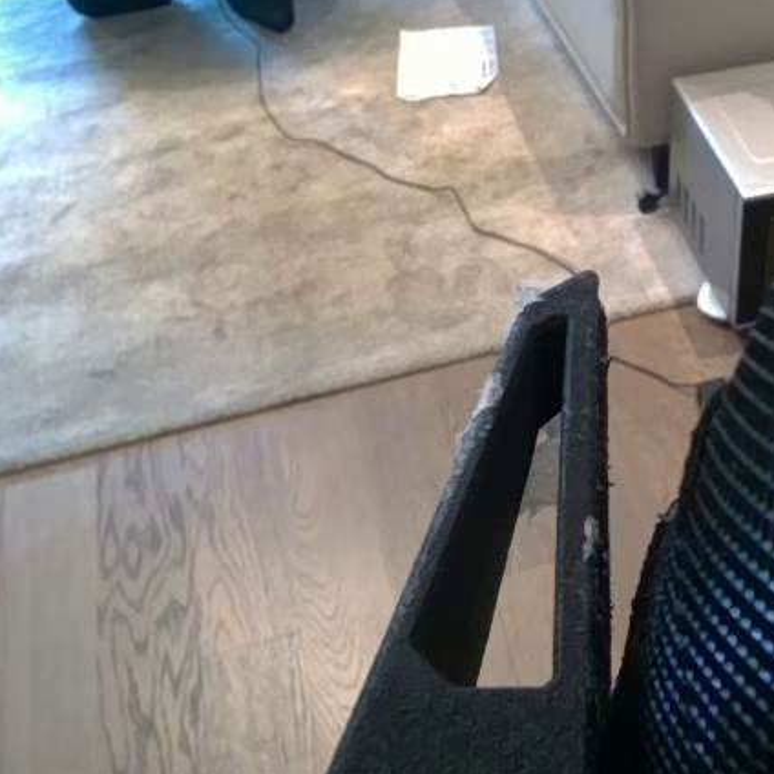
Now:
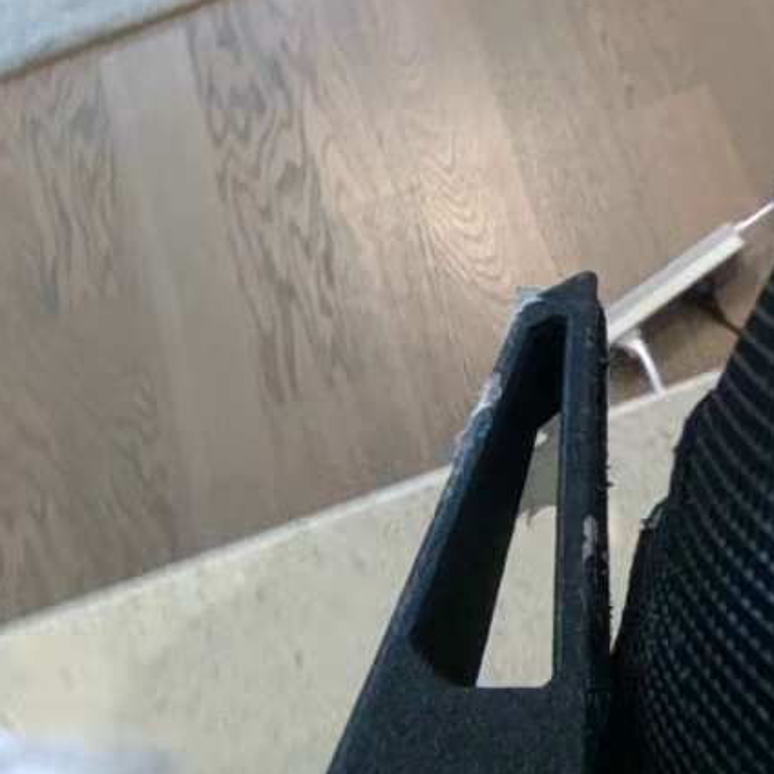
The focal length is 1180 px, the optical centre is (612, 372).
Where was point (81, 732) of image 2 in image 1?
out of view
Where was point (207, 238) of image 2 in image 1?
[75, 666]
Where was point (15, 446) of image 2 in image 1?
out of view
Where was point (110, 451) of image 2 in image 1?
out of view
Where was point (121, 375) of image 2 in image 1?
out of view
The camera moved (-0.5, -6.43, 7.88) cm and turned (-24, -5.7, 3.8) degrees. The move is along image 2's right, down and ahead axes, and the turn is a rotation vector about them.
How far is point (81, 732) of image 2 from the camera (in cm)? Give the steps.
In image 1: out of view, so can't triangulate
Estimated depth ~ 42.3 cm
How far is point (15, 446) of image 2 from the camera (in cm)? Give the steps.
In image 1: out of view, so can't triangulate
Estimated depth ~ 142.5 cm
